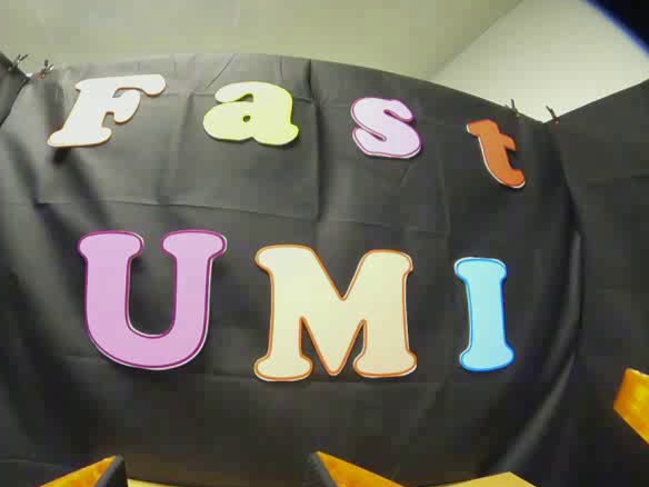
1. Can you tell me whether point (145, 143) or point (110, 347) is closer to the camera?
Point (110, 347)
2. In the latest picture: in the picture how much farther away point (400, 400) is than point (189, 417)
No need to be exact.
Approx. 0.11 metres
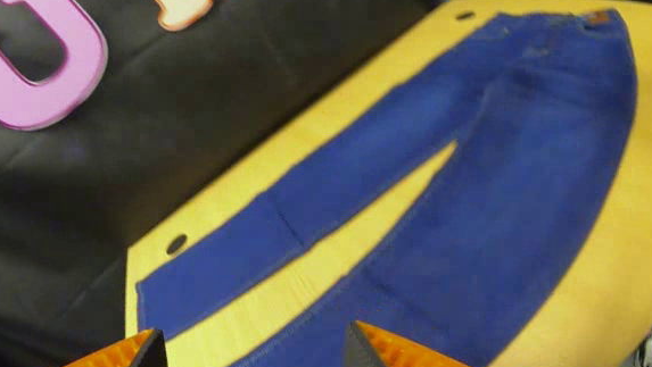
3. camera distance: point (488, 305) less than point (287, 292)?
Yes
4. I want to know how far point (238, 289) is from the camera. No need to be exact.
Approx. 0.45 metres
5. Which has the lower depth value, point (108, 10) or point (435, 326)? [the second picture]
Point (435, 326)
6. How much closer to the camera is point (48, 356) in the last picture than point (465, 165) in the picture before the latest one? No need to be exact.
0.32 metres
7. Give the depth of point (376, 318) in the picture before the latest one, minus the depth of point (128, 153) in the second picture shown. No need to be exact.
0.09 metres
